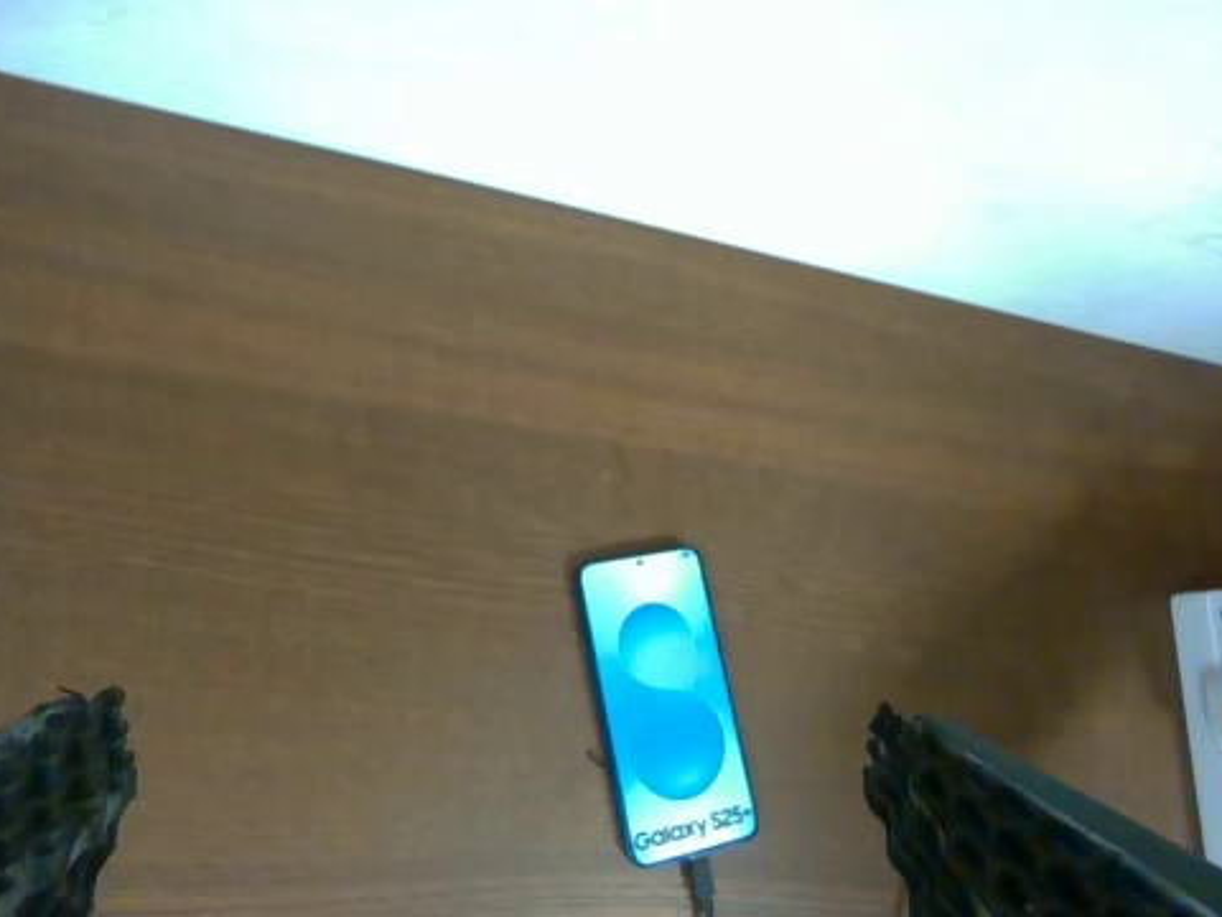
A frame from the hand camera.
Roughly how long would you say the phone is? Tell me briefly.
I'd say 159 mm.

